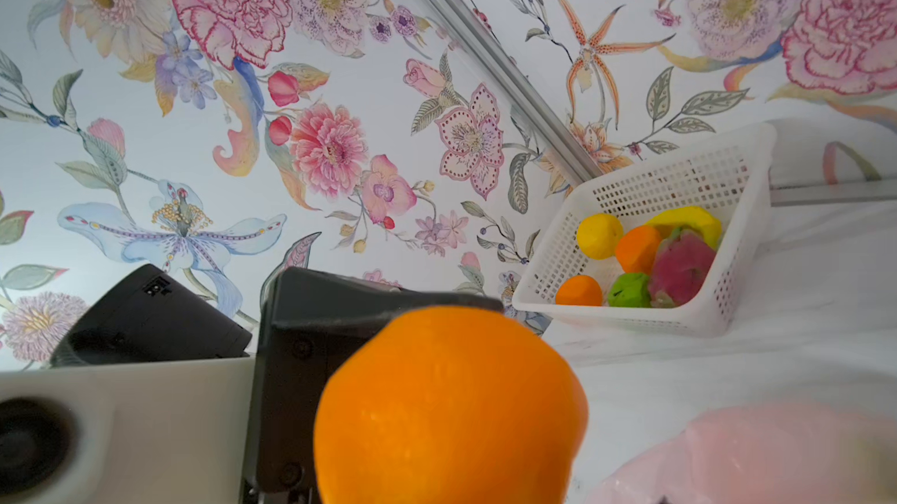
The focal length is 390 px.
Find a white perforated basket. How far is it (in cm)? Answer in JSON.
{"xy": [712, 174], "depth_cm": 53.1}
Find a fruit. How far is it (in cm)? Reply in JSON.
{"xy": [600, 232], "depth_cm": 65.5}
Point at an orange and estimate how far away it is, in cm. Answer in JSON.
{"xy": [438, 475], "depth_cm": 7.5}
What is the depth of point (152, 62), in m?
0.52
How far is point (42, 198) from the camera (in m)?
0.50
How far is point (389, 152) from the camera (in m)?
0.66
